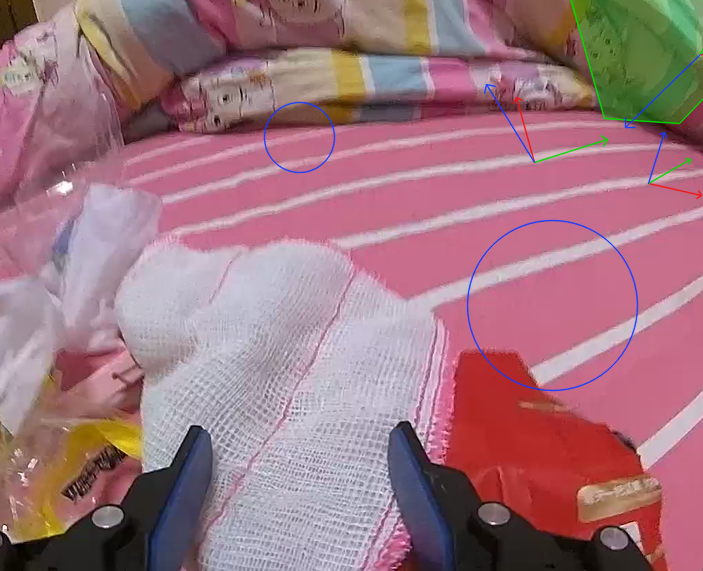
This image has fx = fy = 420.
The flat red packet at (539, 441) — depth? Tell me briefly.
Approximately 118 mm.
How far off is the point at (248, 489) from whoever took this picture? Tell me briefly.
Somewhere near 102 mm.
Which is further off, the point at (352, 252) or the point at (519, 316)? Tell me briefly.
My answer is the point at (352, 252).
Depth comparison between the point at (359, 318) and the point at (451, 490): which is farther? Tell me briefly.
The point at (359, 318) is the more distant one.
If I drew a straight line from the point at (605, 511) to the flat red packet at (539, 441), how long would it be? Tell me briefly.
Close to 32 mm.
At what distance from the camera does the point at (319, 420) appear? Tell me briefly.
I'd estimate 121 mm.
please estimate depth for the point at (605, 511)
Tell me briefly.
Somewhere near 97 mm.
